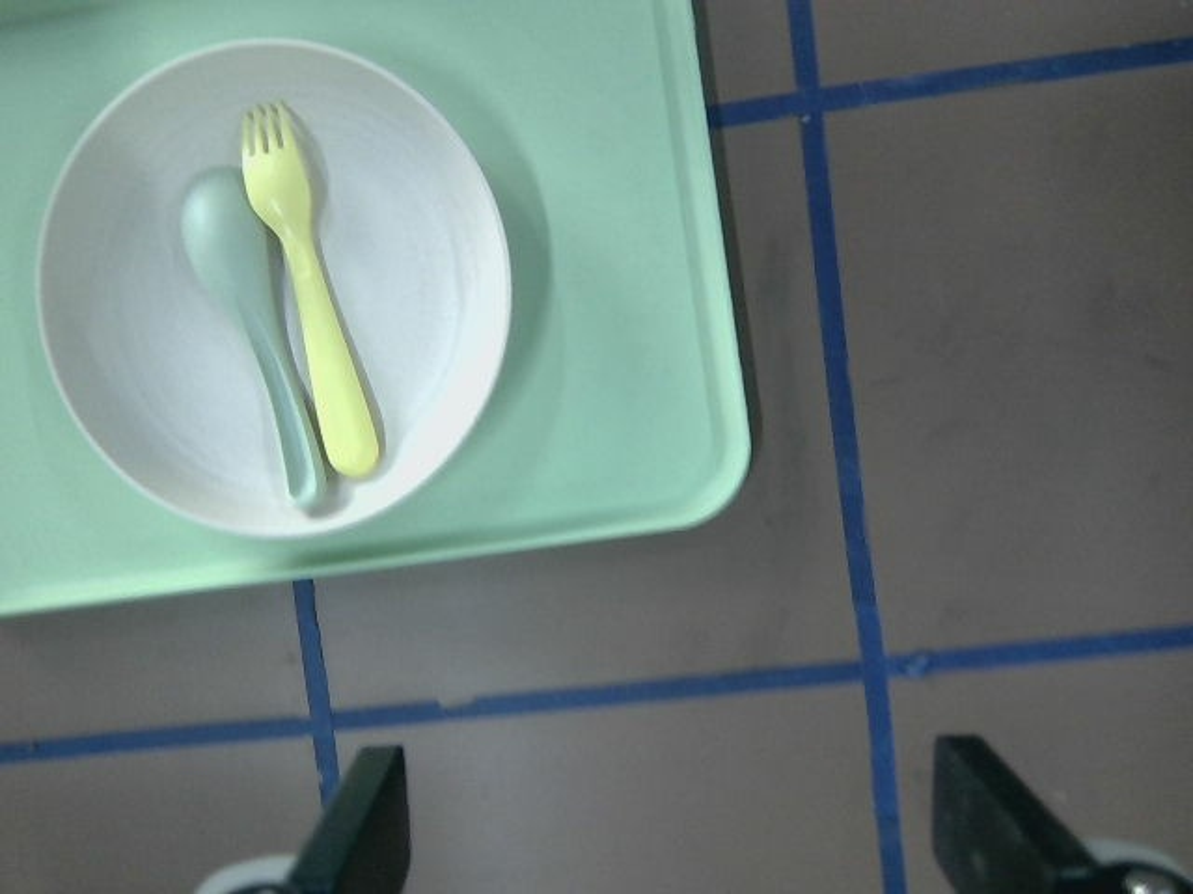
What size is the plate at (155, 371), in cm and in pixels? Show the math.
Actual size: about 20.0 cm
Opposite edges: (274, 41), (274, 535)
Size in pixels = 535 - 41 = 494 px
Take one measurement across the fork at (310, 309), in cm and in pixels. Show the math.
Actual size: about 16.0 cm
Opposite edges: (257, 106), (354, 475)
Size in pixels = sqrt((354 - 257)^2 + (475 - 106)^2) = 382 px
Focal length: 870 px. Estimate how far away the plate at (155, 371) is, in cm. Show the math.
Depth = focal length * actual size / size in pixels = 870 * 20.0 / 494 = 35.2 cm
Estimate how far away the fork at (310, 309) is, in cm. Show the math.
Depth = focal length * actual size / size in pixels = 870 * 16.0 / 382 = 36.4 cm
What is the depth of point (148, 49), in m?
0.371
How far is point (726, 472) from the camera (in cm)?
35.7
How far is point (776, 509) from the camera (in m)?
0.367
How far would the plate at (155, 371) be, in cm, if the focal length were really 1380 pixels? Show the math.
Depth = focal length * actual size / size in pixels = 1380 * 20.0 / 494 = 55.9 cm
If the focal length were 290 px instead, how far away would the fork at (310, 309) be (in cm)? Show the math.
Depth = focal length * actual size / size in pixels = 290 * 16.0 / 382 = 12.1 cm
